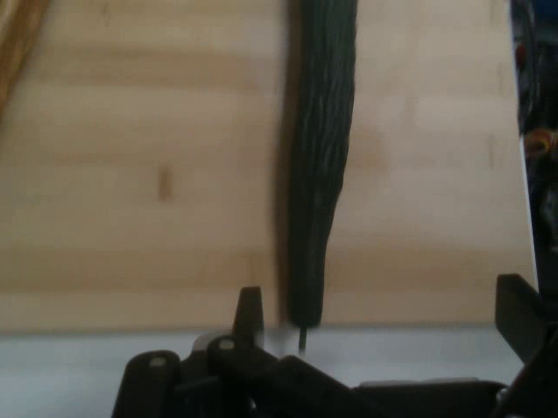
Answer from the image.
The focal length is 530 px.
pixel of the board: <130, 174>
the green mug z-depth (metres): can't see any green mug
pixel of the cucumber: <321, 166>
